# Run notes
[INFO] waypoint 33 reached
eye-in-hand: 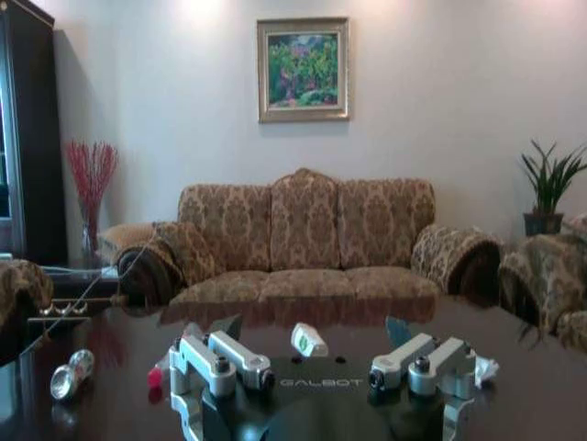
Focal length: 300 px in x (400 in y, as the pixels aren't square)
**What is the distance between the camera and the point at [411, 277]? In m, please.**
around 1.93 m

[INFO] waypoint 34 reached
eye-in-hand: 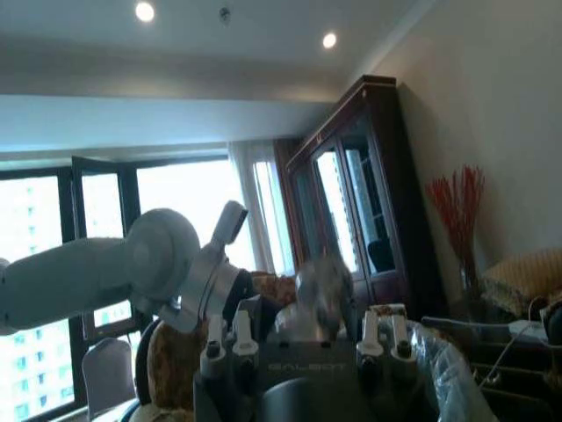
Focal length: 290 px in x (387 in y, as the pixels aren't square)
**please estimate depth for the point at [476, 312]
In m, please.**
around 1.82 m

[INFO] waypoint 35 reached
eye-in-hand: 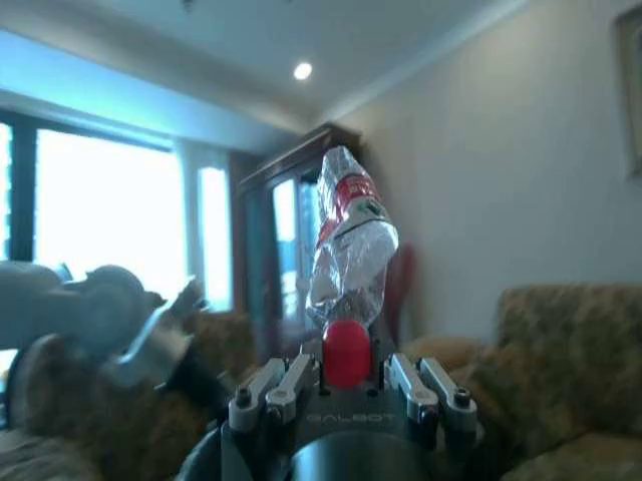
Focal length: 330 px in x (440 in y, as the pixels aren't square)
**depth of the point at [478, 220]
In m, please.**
around 2.01 m

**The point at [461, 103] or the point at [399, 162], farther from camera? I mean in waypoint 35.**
the point at [399, 162]

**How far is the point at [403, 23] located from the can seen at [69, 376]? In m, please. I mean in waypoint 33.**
around 2.91 m

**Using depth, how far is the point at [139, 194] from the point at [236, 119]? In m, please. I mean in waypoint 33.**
around 1.03 m

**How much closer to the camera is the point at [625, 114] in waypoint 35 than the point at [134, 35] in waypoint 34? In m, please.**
0.62 m

